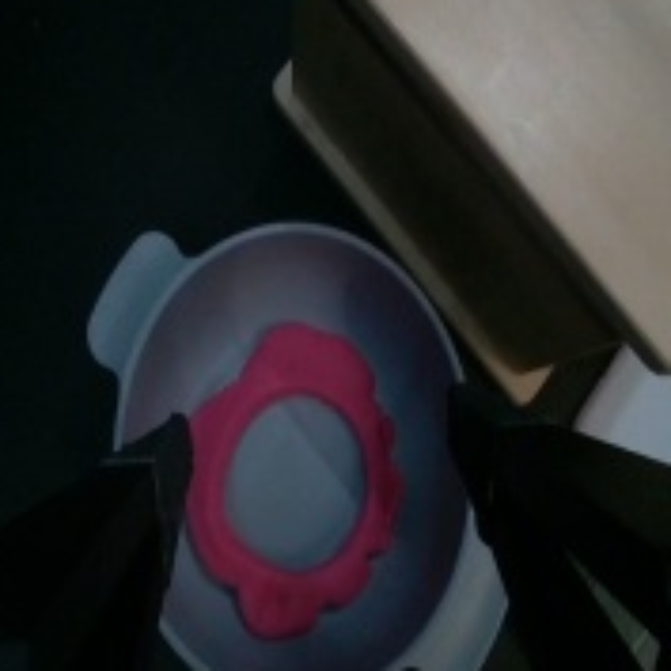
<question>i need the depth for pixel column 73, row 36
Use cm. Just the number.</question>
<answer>25.2</answer>
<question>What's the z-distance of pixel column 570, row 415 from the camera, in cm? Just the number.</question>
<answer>25.0</answer>
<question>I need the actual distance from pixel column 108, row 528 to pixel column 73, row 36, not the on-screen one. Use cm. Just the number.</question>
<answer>21.6</answer>
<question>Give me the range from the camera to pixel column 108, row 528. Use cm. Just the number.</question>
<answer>9.2</answer>
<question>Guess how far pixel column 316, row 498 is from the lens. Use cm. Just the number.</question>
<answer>23.3</answer>
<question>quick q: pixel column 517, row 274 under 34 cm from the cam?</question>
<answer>Yes</answer>
